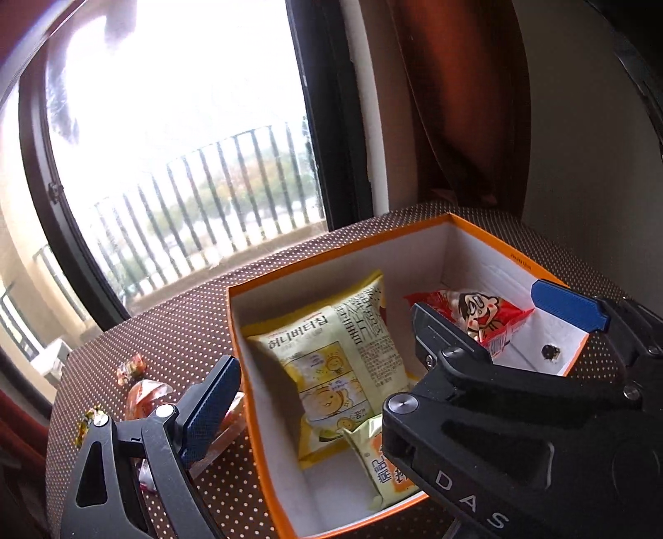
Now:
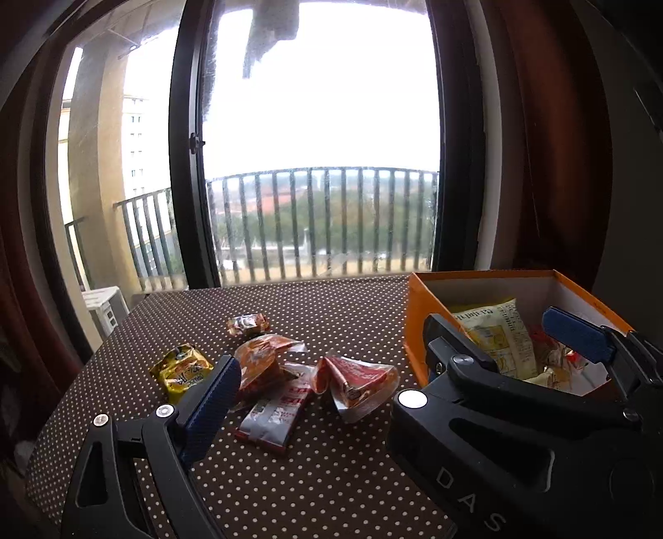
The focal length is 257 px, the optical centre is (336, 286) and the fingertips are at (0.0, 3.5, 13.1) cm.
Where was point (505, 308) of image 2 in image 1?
[350, 307]
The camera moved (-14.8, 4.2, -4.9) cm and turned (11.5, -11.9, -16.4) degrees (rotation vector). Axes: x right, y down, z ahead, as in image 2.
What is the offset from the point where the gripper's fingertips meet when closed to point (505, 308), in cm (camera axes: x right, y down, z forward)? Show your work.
Same point in image 1: (350, 307)
Lens distortion: too large to triangulate
Depth ≈ 24.2 cm
Right of the camera ≈ 18.9 cm
Down from the camera ≈ 2.4 cm
From the fingertips = (right, down, depth) - fingertips = (18.9, 2.4, 24.2) - (0.0, 3.5, 13.1) = (18.9, -1.1, 11.1) cm
Between the fingers? no
